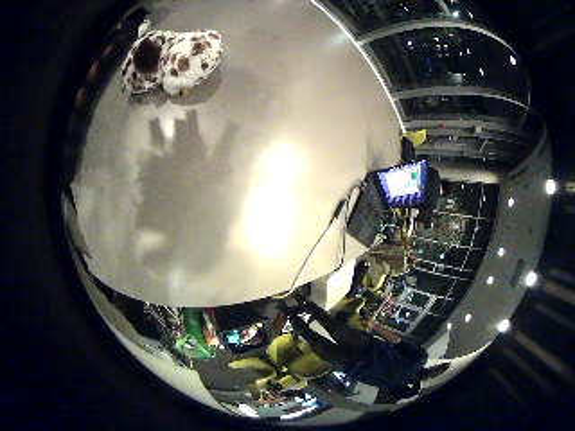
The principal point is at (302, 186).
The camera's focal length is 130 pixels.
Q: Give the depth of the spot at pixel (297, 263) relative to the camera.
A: 31.5 cm.
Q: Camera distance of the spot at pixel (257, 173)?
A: 23.1 cm.
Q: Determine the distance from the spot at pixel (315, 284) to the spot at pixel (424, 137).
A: 258.8 cm.
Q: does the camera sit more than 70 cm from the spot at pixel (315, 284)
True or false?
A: True.
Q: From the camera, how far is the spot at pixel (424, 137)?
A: 163.0 cm.
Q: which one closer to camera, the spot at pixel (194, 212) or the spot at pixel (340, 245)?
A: The spot at pixel (194, 212).
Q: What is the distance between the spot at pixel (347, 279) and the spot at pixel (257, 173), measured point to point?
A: 168.5 cm.
